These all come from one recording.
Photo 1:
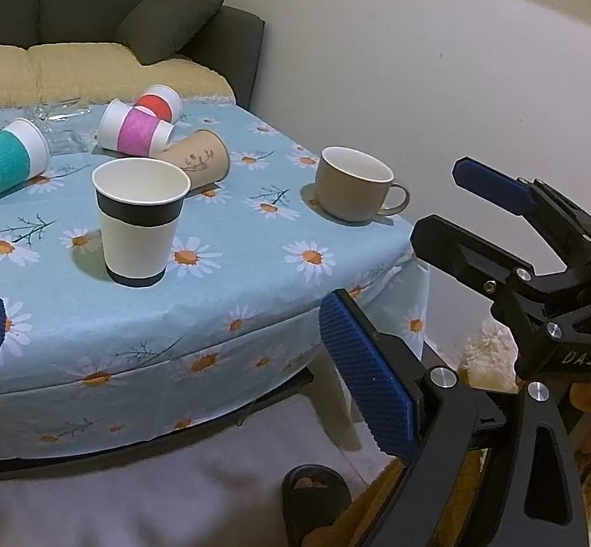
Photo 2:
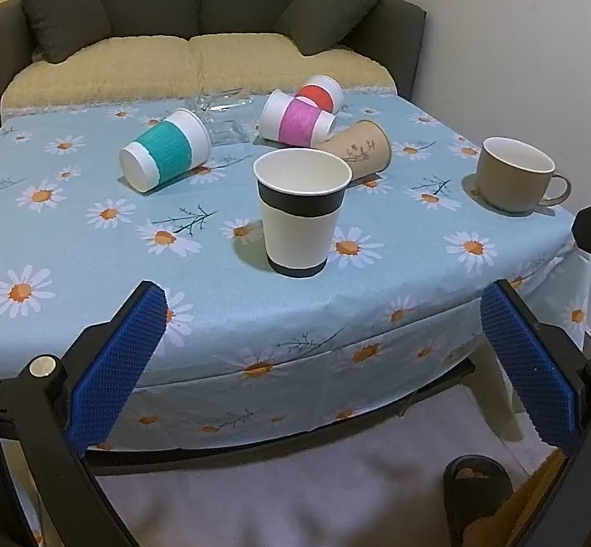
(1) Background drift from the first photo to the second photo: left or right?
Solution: right
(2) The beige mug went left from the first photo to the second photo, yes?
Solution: no
